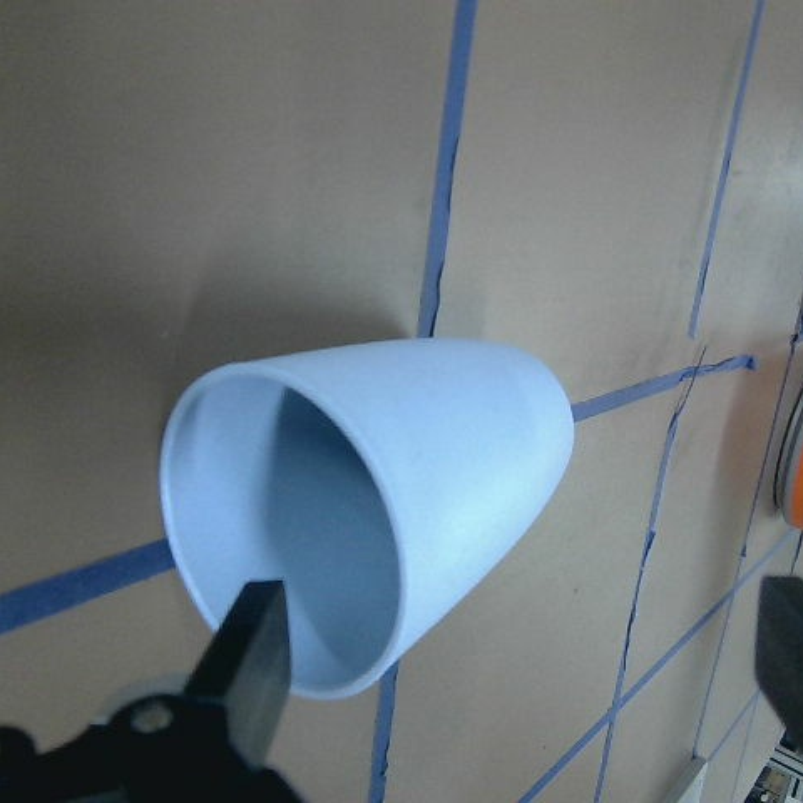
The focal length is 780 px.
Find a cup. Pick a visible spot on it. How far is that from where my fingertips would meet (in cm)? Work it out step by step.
Where the fingertips would meet: at (521, 588), depth: about 15.9 cm
Cup: at (420, 477), depth: about 16.5 cm
Ahead = object depth - fingertip depth = 16.5 - 15.9 = 0.6 cm
Right of the fingertips: about -2.1 cm
Down from the fingertips: about -2.2 cm
Distance = sqrt(ahead^2 + right^2 + down^2) = sqrt(0.6^2 + (-2.1)^2 + (-2.2)^2) = 3.1 cm
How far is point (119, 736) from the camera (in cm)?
9.4
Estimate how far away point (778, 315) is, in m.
0.59
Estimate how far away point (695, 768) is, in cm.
76.9
